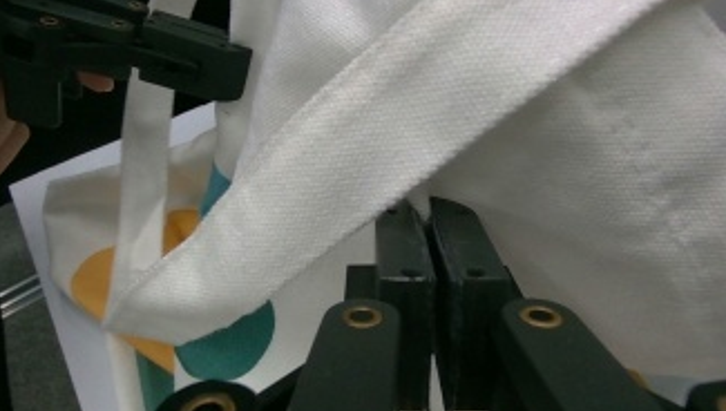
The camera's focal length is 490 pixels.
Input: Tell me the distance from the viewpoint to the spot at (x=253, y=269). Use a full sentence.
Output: From the lens, the spot at (x=253, y=269) is about 11.6 cm away.
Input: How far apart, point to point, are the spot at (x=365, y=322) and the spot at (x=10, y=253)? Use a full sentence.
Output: The Euclidean distance from the spot at (x=365, y=322) to the spot at (x=10, y=253) measures 144.3 cm.
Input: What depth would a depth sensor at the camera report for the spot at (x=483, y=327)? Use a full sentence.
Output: The estimated depth of the spot at (x=483, y=327) from the camera is 7.6 cm.
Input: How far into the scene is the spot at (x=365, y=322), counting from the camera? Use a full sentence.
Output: The spot at (x=365, y=322) appears at a camera distance of 6.9 cm.
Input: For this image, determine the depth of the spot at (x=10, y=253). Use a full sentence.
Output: From where the picture was taken, the spot at (x=10, y=253) is about 121.6 cm away.
